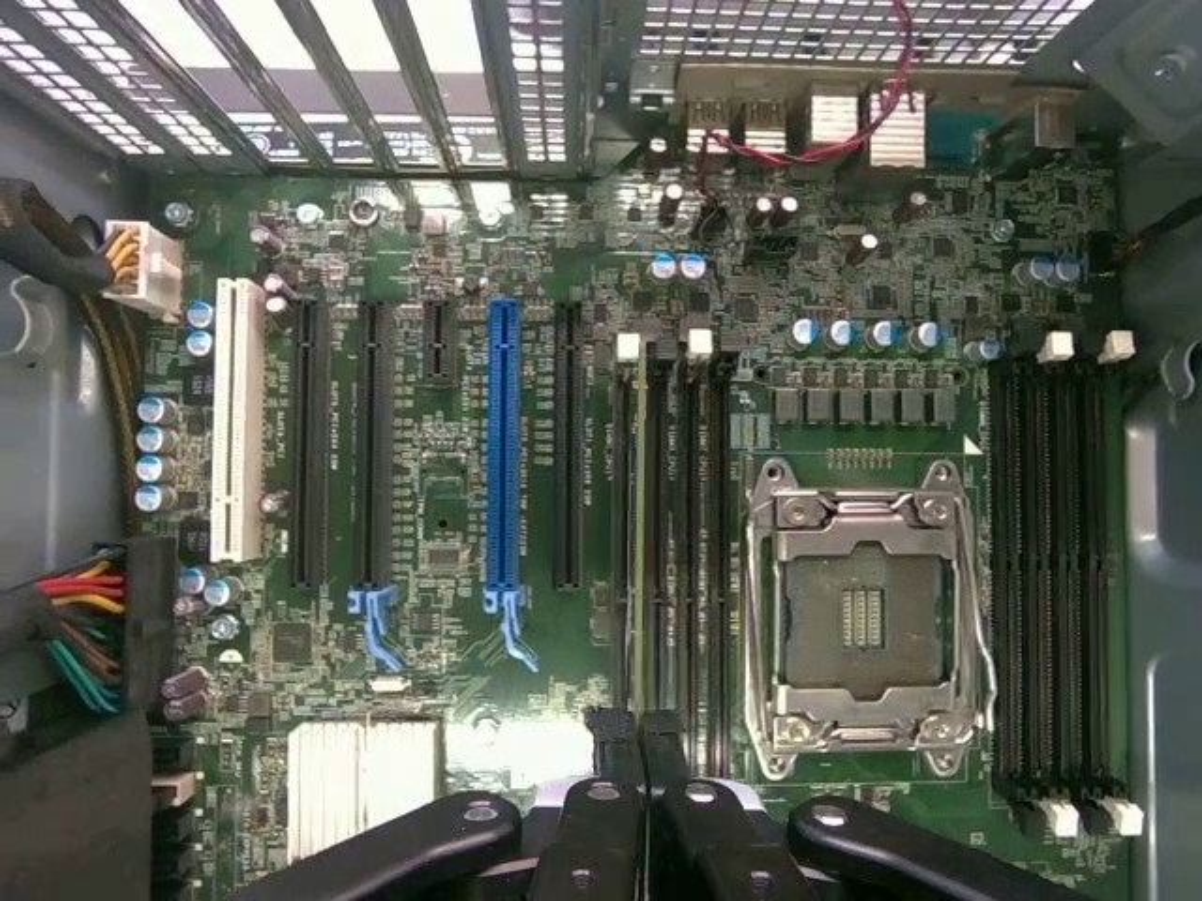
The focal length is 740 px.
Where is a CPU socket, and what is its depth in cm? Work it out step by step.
Pixel: (866, 652)
Edge pixels: (869, 488), (869, 748)
Apparent size = 748 - 488 = 260 px
Real size ~ 8.3 cm
Distance from the camera = focal length * real size / apparent size = 740 * 8.3 / 260 = 23.6 cm
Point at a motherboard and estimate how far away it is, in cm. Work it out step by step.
Pixel: (733, 455)
Edge pixels: (151, 531), (1120, 523)
Apparent size = sqrt((1120 - 151)**2 + (531 - 523)**2) = 969 px
Real size ~ 31.7 cm
Distance from the camera = focal length * real size / apparent size = 740 * 31.7 / 969 = 24.2 cm
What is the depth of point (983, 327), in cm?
24.6
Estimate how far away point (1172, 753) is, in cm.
22.9
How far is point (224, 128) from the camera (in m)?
0.210
